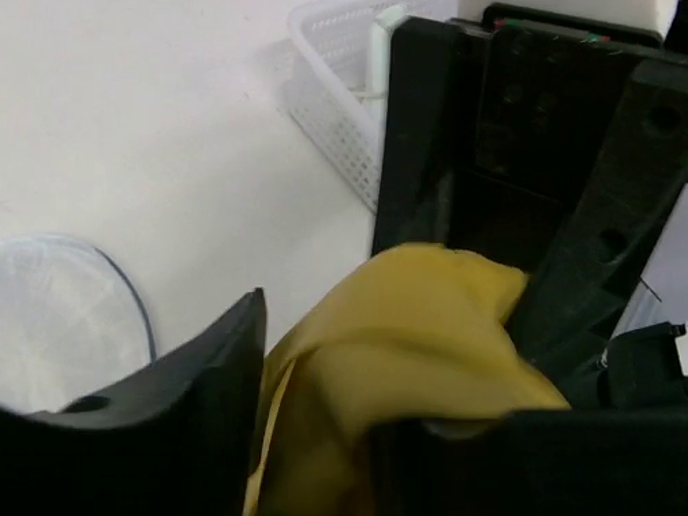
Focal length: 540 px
[INFO] lens-to-point at (423, 22) distance: 15.2 cm
[INFO] range the point at (423, 22) to the point at (89, 215): 33.8 cm
[INFO] line length the point at (190, 377) to the point at (355, 124): 39.5 cm
[INFO] measured depth of the point at (89, 215): 40.6 cm
